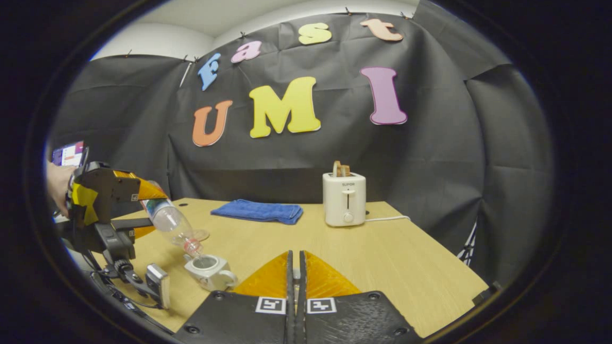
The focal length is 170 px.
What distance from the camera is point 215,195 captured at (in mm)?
874

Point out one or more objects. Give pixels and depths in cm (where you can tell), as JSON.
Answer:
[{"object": "white flowered teapot", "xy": [209, 271], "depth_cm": 16.9}, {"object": "folded blue cloth", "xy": [258, 212], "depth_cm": 60.4}, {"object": "wooden table", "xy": [382, 257], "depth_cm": 28.1}, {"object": "bottle", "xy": [172, 222]}, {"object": "white toaster", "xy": [343, 199], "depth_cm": 46.9}]

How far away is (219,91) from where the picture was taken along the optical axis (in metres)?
0.90

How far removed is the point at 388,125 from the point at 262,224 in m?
0.63

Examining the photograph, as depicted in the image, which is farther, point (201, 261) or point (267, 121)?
point (267, 121)

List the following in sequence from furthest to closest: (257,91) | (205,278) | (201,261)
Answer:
(257,91), (201,261), (205,278)

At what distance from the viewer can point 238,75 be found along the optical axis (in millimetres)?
847

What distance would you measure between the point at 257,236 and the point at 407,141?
0.66m

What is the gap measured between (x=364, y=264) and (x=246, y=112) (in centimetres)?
90.2

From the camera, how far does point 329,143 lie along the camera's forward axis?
27.05 inches

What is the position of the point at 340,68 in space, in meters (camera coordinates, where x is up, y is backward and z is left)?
(0.559, -0.651, -0.167)

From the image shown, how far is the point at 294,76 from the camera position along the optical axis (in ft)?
2.42

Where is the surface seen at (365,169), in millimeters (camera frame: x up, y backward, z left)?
(15, -667, -246)

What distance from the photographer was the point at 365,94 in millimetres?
604

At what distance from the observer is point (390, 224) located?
448 millimetres

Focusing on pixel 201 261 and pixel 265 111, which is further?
pixel 265 111

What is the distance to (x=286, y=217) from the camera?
0.55 metres

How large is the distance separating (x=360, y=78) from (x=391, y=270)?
2.537 feet
